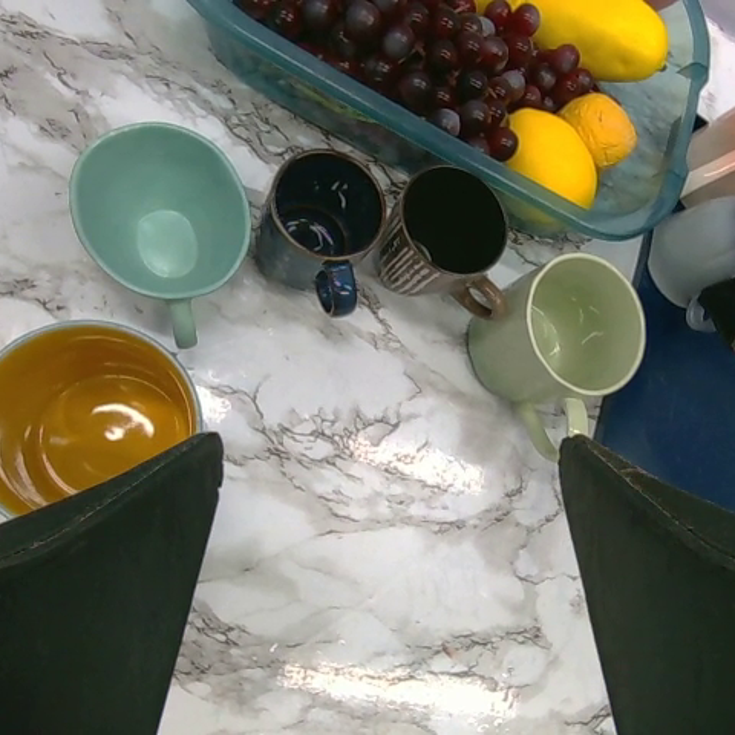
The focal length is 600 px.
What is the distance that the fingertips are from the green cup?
32 cm
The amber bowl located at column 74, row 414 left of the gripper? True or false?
true
